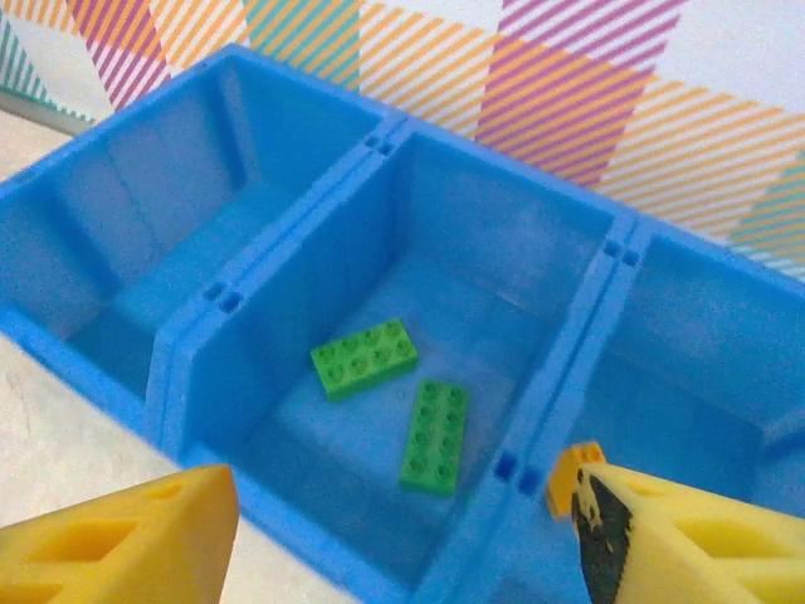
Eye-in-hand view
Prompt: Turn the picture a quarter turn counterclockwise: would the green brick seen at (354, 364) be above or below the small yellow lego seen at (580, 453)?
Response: below

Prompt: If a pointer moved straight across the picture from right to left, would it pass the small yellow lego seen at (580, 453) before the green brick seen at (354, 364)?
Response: yes

